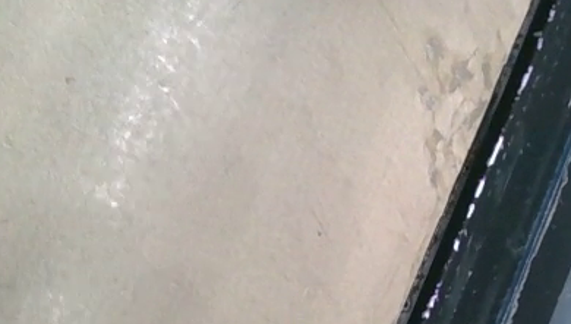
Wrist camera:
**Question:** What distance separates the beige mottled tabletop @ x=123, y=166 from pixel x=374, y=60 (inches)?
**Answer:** about 4.8 inches

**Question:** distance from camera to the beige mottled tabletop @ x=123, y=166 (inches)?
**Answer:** about 9.1 inches

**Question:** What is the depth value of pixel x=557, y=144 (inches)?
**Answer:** about 14.6 inches

